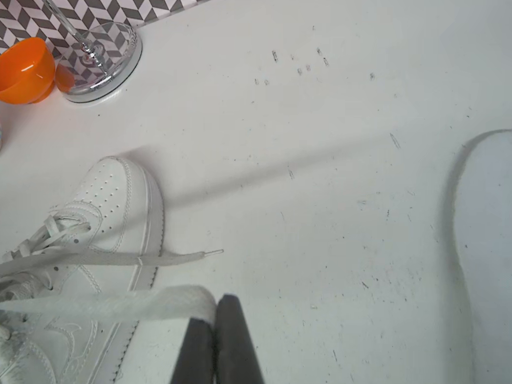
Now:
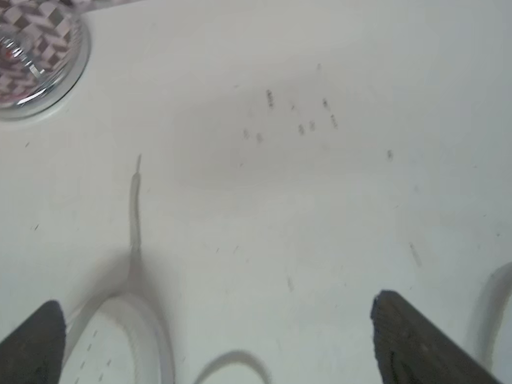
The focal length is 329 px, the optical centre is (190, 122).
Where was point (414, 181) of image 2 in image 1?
[395, 91]
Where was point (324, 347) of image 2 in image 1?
[319, 211]
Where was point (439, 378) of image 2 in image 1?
on the gripper
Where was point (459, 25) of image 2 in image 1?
out of view
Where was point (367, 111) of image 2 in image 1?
[354, 51]
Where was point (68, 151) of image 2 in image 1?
[126, 113]
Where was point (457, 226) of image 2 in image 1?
[434, 117]
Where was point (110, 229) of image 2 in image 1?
[156, 156]
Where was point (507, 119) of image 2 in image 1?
[479, 36]
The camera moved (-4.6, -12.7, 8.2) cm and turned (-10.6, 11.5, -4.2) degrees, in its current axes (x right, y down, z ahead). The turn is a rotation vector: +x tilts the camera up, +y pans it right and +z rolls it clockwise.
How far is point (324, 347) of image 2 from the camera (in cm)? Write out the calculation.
In image 1: (319, 211)
Lens distortion: small, but non-square pixels can throw off triangulation
Depth ≈ 23.4 cm
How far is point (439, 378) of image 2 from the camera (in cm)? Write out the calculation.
In image 1: it moves with the camera, so can't triangulate
Depth ≈ 6.3 cm
